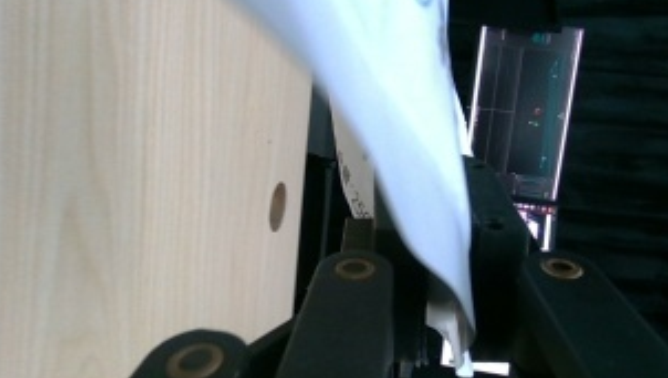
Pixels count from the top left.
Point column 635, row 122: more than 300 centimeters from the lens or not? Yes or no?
No
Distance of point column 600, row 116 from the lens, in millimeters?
1632 millimeters
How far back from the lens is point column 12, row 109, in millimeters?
180 millimeters
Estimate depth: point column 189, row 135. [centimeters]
29.9 centimeters
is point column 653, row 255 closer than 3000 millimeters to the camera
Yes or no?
Yes
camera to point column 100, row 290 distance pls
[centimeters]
24.2 centimeters
